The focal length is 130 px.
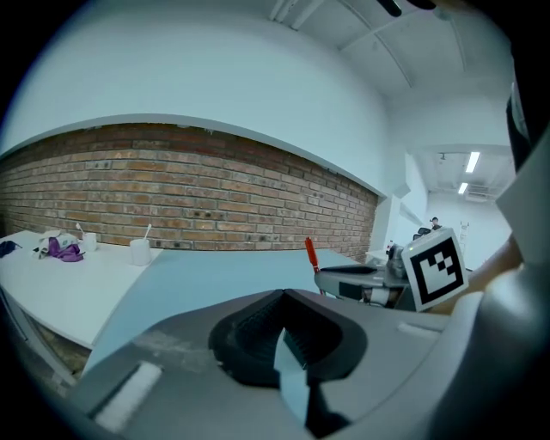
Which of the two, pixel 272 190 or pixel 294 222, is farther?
pixel 294 222

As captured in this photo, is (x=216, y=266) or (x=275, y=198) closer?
(x=216, y=266)

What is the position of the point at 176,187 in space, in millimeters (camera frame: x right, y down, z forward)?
(-497, -176, 544)

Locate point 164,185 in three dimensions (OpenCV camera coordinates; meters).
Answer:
(-0.553, -0.188, 0.515)

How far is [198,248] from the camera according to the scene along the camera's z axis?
63.7 cm

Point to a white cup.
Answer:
(138,252)

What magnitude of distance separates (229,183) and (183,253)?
43.4 cm

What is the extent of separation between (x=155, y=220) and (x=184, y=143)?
0.419 m

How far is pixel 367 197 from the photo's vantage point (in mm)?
1247

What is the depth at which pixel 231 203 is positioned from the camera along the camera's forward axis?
0.681m

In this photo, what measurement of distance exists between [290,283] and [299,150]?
70.0 centimetres

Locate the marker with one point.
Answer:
(309, 255)

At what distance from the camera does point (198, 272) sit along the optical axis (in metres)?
0.442

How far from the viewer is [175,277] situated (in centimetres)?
37.7

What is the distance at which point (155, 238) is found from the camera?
52.8cm

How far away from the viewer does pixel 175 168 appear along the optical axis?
52.5 cm

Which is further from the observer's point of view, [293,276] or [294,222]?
[294,222]

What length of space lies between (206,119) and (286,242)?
32.53 inches

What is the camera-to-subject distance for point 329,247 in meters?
1.080
